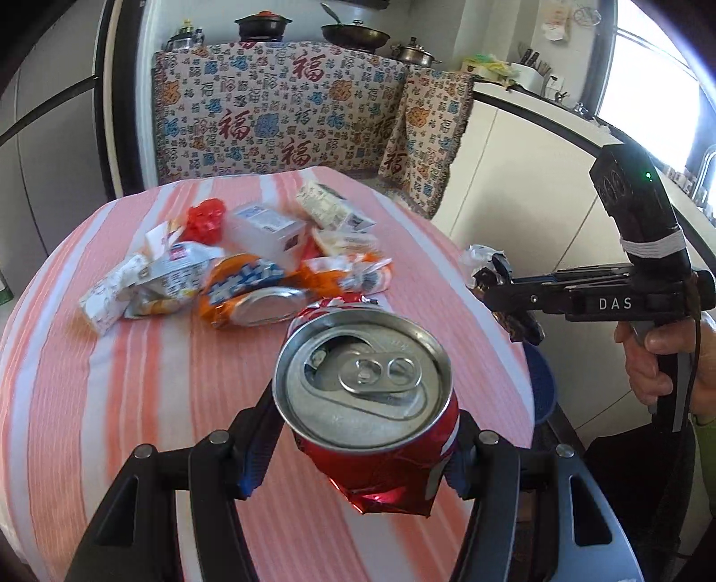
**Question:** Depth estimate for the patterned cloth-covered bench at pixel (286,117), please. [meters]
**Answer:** Roughly 0.774 m from the viewpoint.

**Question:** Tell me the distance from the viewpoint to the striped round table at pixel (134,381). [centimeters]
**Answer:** Somewhere near 15.9 cm.

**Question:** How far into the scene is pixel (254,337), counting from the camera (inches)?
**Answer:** Estimated at 8.4 in.

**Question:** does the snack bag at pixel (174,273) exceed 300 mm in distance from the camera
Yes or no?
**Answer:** no

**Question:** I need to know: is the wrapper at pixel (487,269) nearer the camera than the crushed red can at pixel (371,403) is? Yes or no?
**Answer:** no

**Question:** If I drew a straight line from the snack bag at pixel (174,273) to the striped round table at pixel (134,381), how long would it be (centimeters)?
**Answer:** They're about 9.5 cm apart.

